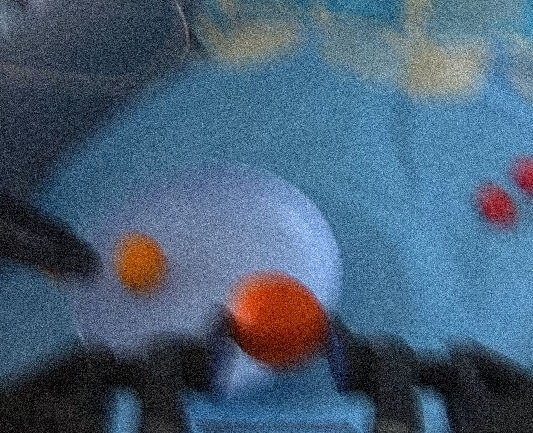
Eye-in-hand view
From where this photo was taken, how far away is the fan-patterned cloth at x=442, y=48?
476 mm
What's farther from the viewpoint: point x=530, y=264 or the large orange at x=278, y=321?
point x=530, y=264
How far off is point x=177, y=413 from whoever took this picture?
65 mm
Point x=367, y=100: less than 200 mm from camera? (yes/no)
no
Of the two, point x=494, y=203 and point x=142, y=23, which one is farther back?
point x=142, y=23
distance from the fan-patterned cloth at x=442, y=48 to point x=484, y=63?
65 mm
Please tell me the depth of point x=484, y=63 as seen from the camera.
438 mm
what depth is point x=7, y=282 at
300 mm
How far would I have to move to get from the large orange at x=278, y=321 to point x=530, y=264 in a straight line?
252 mm
